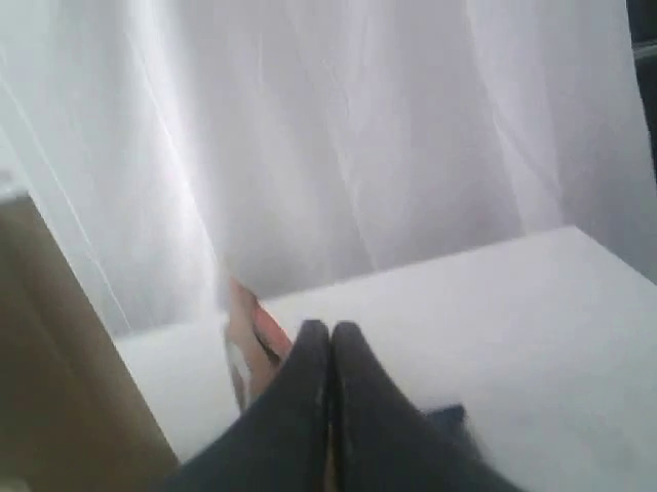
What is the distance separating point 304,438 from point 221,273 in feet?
2.646

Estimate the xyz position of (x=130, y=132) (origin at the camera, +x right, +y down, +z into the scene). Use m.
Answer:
(-0.304, -0.141, 0.790)

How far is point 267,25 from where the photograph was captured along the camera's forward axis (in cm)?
71.4

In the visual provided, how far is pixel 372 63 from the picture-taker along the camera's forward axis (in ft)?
2.376

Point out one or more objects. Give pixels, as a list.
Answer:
- pouch (246,338)

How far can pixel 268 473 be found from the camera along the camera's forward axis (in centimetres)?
6.2

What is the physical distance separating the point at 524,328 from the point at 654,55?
0.446 meters

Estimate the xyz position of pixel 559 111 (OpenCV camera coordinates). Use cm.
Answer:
(33.5, -16.2, 73.3)

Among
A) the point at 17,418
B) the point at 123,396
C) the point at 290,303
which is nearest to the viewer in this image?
the point at 17,418

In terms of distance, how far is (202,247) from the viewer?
845 millimetres

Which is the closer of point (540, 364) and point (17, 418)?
point (17, 418)

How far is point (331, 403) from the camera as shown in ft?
0.314

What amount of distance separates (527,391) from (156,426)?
1.091 feet

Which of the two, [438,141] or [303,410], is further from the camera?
[438,141]

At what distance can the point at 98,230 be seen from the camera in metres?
0.853

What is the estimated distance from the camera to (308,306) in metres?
0.761

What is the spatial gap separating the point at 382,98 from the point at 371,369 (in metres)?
0.686

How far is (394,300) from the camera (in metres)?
0.695
